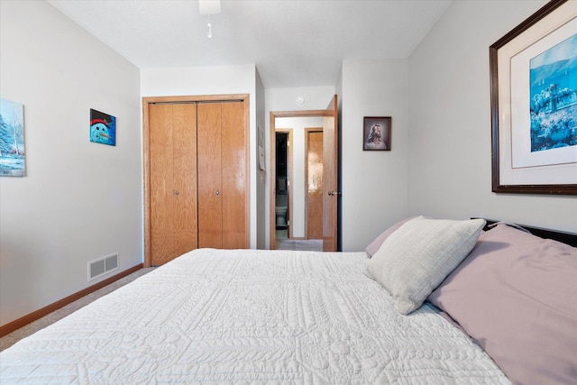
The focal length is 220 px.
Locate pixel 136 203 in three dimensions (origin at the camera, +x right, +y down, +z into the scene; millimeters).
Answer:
(-1882, 134, 2729)

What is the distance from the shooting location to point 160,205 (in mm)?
2799

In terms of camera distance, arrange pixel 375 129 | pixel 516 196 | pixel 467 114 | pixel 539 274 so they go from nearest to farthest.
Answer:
pixel 539 274
pixel 516 196
pixel 467 114
pixel 375 129

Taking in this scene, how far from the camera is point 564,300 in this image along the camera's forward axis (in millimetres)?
526

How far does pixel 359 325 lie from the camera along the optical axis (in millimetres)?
700

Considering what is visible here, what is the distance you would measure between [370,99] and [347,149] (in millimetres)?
619

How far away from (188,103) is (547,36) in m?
3.02

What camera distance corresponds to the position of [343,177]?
8.47 ft

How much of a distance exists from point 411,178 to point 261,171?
1.86 metres

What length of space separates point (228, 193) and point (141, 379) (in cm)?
233

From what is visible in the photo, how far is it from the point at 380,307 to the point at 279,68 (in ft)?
9.28

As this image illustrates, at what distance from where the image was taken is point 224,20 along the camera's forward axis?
6.38 ft

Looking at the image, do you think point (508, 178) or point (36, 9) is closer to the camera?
point (508, 178)

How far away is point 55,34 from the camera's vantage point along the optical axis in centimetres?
185

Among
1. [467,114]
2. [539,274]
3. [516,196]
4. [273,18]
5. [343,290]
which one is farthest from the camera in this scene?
[273,18]

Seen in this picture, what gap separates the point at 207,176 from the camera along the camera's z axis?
276 cm

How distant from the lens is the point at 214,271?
1167 mm

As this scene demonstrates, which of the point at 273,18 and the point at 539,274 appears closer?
the point at 539,274

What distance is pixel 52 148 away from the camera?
1.83 m

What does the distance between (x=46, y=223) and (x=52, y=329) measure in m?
1.69

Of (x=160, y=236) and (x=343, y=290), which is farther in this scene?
(x=160, y=236)

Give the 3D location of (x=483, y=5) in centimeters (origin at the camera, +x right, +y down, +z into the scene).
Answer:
(125, -120, 141)

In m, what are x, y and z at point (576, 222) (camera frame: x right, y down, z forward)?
(1.20, 0.12, 0.92)
